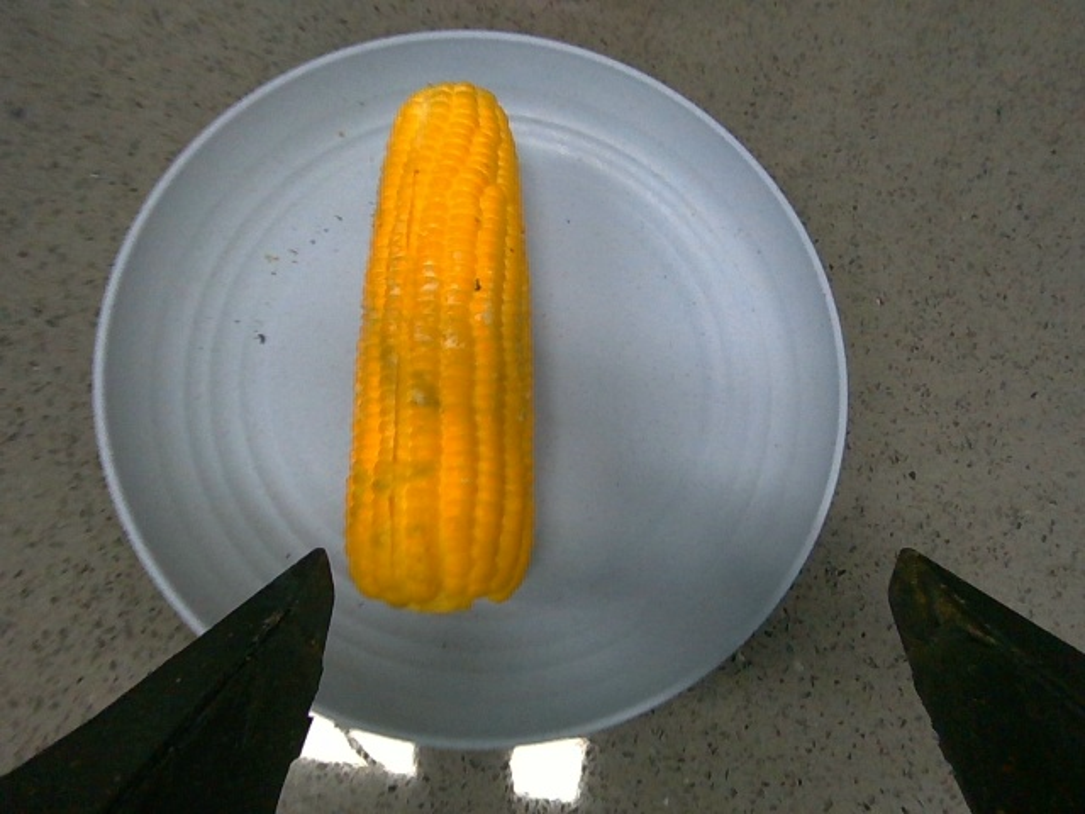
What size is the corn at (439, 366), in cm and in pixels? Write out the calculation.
Real size ≈ 14.9 cm
Opposite edges: (439, 85), (439, 611)
Size in the image = 611 − 85 = 526 px
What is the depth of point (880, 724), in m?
0.216
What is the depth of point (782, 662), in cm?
21.7
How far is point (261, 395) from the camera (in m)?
0.205
